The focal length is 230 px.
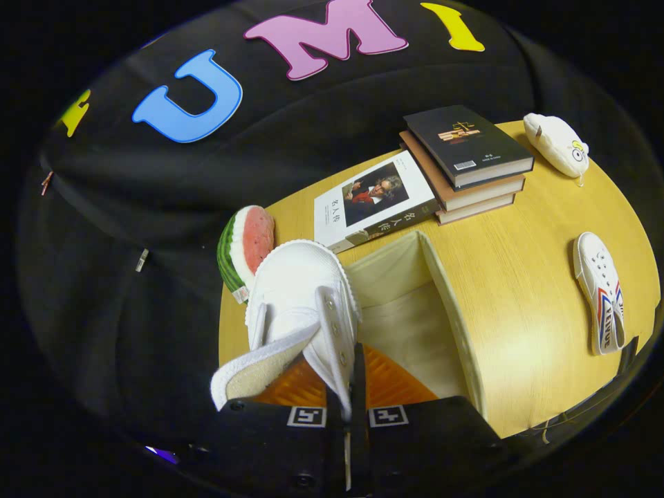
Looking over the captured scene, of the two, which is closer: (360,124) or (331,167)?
(360,124)

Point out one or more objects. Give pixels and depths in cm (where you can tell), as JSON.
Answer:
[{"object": "open cream fabric storage box", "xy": [414, 311], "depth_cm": 33.6}, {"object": "yellow wooden table", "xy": [521, 290], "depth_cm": 26.4}, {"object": "white canvas shoe", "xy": [303, 304]}]

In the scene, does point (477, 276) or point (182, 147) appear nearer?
point (477, 276)

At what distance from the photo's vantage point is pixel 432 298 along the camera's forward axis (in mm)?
331

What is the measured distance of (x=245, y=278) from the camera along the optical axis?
17.87 inches

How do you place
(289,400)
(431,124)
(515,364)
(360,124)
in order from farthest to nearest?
(360,124), (431,124), (515,364), (289,400)

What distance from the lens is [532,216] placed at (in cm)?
30.1

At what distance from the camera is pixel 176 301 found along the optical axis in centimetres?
79.2

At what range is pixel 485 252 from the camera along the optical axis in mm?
329

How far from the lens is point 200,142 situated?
1.758ft

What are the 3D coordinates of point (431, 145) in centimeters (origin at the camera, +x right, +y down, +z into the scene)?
(17.8, -22.1, 34.7)

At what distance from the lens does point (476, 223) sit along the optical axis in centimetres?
36.2

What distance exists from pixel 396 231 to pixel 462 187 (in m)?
0.167

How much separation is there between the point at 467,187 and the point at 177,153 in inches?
30.91

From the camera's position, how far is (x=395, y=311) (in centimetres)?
35.2

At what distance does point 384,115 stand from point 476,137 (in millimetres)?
359

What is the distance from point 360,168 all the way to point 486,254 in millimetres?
421

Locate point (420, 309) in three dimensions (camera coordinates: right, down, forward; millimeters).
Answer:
(141, 111, 333)
